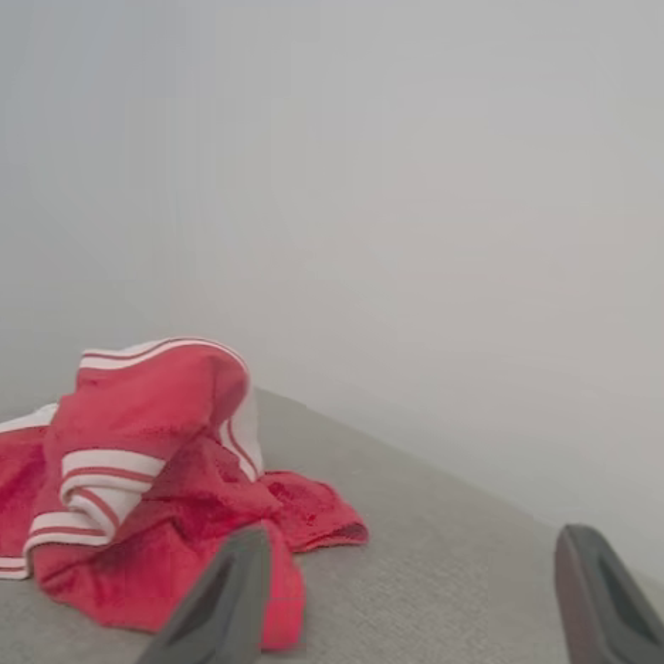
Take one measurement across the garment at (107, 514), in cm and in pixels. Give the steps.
True size ~ 13.1 cm
Edges: (92, 617), (132, 346)
Size in pixels = sqrt((132 - 92)**2 + (617 - 346)**2) = 274 px
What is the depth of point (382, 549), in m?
0.392
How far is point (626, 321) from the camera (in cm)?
48.1
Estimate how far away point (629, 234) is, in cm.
46.6
